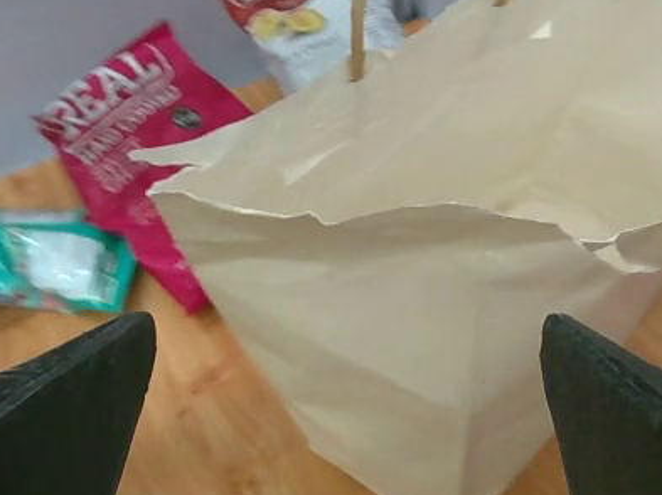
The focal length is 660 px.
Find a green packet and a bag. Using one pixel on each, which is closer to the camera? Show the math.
Green packet: pixel (31, 258), depth ≈ 53.4 cm
Bag: pixel (147, 98), depth ≈ 58.8 cm
Comparison: 53.4 < 58.8
Closer to the camera: green packet
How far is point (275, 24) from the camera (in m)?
0.602
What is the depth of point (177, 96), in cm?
60.4
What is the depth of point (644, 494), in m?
0.095
